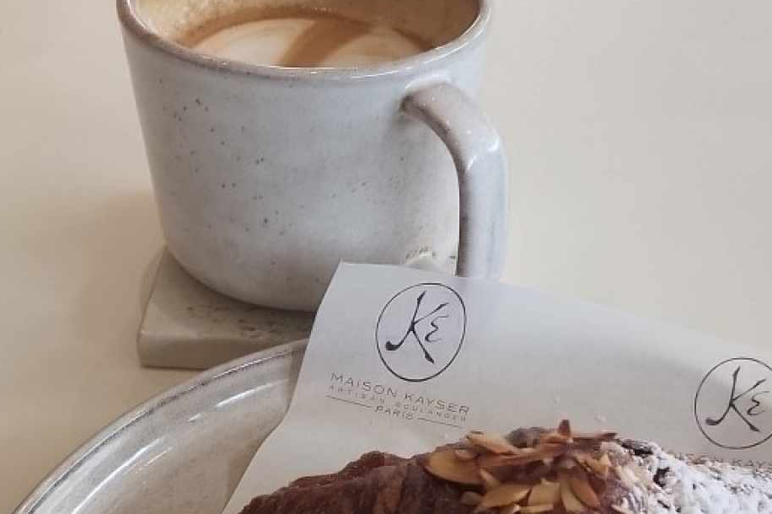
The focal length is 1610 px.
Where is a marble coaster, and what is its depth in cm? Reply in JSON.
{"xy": [206, 323], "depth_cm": 44.2}
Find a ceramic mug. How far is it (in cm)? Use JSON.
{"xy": [318, 123], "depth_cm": 40.1}
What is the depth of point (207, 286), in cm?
45.3
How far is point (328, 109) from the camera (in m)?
0.399
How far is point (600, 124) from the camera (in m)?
0.581
